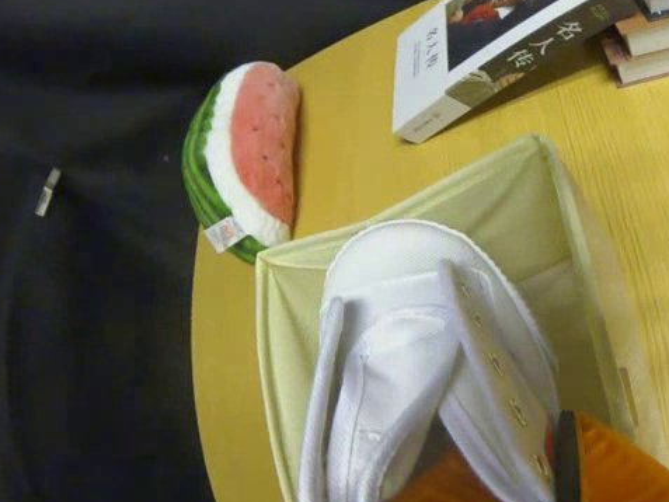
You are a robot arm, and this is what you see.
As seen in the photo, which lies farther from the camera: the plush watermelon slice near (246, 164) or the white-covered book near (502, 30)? the plush watermelon slice
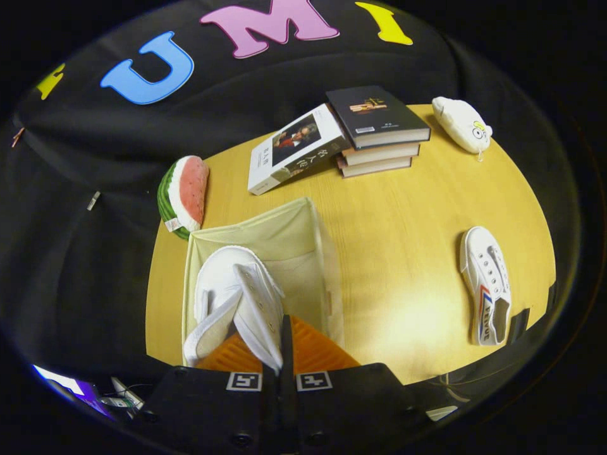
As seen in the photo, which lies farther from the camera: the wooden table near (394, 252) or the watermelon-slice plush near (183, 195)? the watermelon-slice plush
